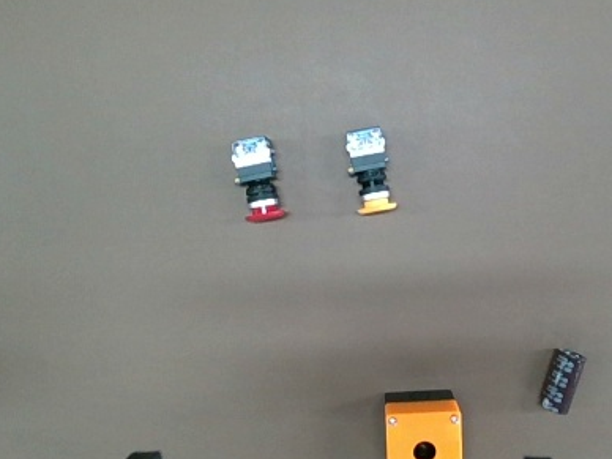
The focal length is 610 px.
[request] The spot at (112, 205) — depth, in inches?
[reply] That's 25 inches.
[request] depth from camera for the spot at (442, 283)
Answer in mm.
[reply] The spot at (442, 283) sits about 611 millimetres away.
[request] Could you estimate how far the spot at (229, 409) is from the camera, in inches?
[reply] Around 25 inches.
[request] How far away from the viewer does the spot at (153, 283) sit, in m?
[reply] Its depth is about 0.64 metres.
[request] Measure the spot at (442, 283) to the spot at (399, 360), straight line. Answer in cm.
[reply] ~9 centimetres
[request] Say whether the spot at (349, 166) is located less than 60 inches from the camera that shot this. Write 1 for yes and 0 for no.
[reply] 1
